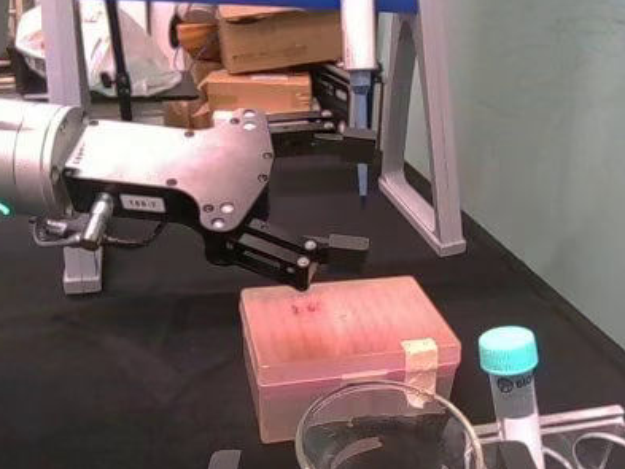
* **camera-to-point at <325, 129> distance:** 34.2 centimetres
* **the point at <326, 326> depth from viewpoint:** 36.1 centimetres
* **3D dist the point at <326, 326> to the point at <541, 272>:** 87.7 centimetres
* **nearest to cam (the point at <473, 132>|the point at <213, 377>):** the point at <213, 377>
* **camera proximity the point at <275, 77> vs the point at <508, 191>:** the point at <508, 191>
* **the point at <541, 272> depth (from camera):** 113.4 centimetres
* **range the point at <325, 129> to the point at <275, 77>:** 147.7 centimetres
